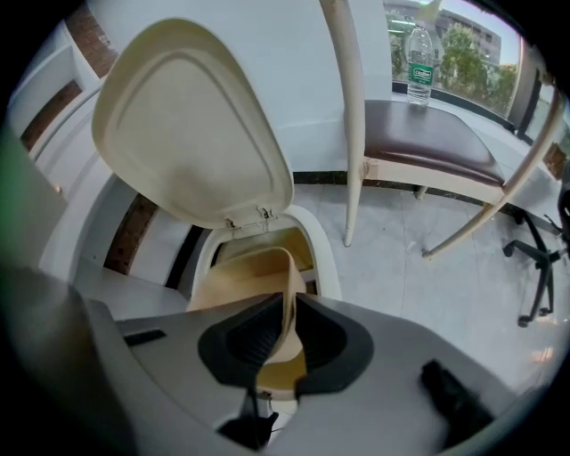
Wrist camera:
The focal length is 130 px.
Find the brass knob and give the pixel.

Brass knob not found.

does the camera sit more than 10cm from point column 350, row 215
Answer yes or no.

Yes.

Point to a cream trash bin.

column 327, row 253

